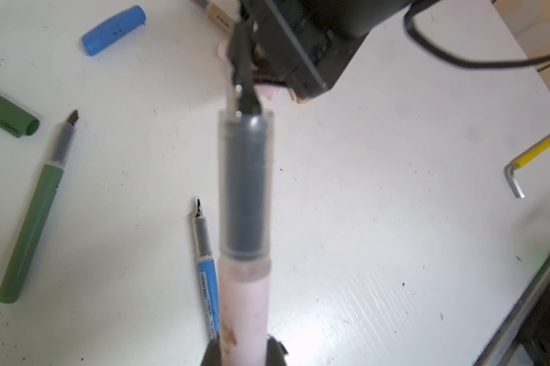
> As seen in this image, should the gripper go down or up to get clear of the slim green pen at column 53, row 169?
down
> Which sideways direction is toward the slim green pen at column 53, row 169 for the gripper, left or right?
left
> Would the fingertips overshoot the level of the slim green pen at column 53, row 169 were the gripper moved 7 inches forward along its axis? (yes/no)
yes
